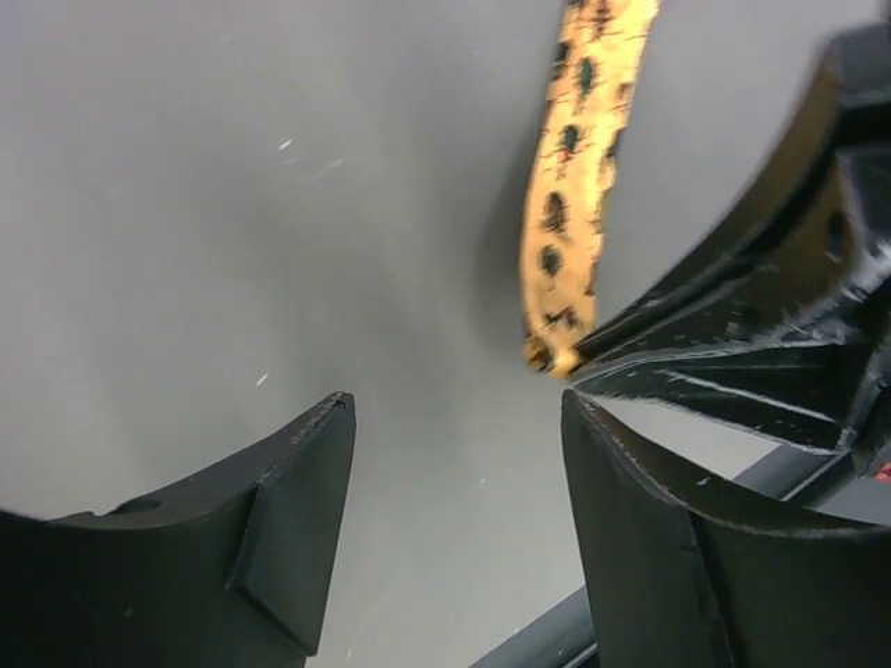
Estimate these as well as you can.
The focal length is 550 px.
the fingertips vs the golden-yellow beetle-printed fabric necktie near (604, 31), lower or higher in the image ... Lower
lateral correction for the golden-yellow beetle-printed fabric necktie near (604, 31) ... Right
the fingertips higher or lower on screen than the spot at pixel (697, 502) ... Higher
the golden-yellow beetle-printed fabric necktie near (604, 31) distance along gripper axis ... 7.6 inches
